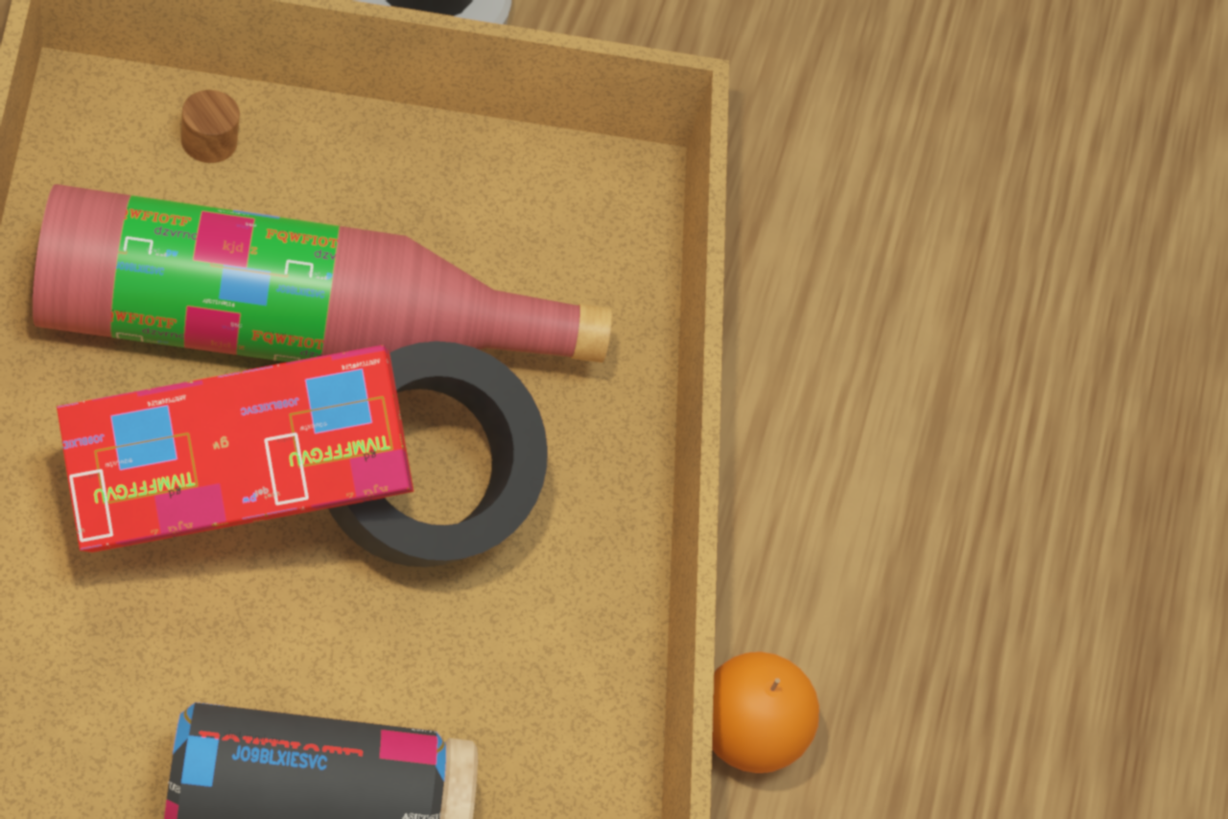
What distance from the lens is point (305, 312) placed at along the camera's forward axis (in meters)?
1.21

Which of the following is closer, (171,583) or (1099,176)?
(171,583)

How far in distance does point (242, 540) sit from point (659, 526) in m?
0.22

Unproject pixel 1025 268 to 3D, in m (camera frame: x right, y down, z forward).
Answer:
(0.247, -0.085, 1.395)

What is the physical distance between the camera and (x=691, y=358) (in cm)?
126.7

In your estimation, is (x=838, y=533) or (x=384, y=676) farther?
(x=838, y=533)

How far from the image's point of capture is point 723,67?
1.33 meters

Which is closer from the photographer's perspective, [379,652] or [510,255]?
[379,652]

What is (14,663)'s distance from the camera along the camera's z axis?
114.2 centimetres

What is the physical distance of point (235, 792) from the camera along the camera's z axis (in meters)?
1.06

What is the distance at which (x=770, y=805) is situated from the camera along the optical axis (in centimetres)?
118.1

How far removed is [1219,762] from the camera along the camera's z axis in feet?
4.08

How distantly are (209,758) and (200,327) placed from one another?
25.1cm

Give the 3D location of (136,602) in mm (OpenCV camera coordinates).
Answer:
(-241, 98, 1171)

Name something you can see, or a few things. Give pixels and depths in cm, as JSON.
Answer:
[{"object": "bottle", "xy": [274, 285], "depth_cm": 120.1}]

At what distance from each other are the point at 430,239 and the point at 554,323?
118 millimetres

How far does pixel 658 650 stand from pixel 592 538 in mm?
72

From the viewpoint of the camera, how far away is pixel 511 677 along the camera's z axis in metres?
1.19
